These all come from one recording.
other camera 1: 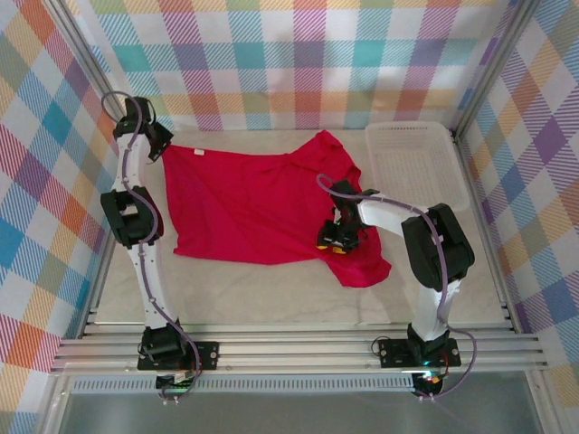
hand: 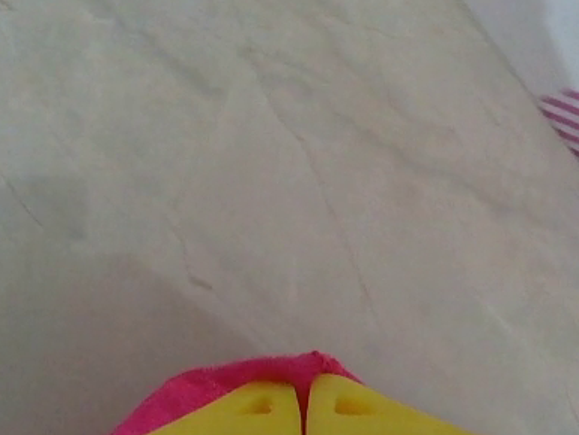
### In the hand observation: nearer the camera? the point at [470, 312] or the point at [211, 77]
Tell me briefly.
The point at [211, 77], by the look of it.

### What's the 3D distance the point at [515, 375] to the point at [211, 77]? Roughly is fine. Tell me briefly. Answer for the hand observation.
Estimated: 18 centimeters.

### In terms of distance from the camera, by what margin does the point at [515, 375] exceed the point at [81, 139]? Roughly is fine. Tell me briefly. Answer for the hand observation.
7 centimeters behind.

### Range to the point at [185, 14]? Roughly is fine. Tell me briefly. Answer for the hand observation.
Estimated at 19 centimeters.

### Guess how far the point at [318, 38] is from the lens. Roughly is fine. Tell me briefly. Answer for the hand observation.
I'd estimate 21 centimeters.

